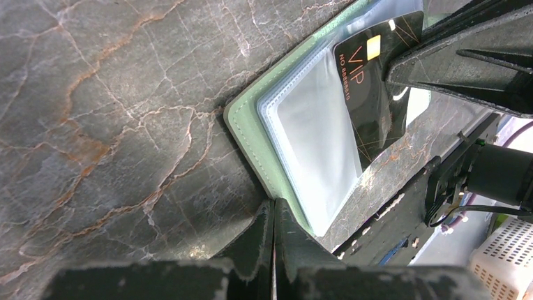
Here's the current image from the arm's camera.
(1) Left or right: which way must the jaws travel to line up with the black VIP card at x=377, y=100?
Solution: Right.
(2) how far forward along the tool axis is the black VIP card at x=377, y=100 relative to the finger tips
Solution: 0.061 m.
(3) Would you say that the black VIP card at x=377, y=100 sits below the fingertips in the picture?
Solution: No.
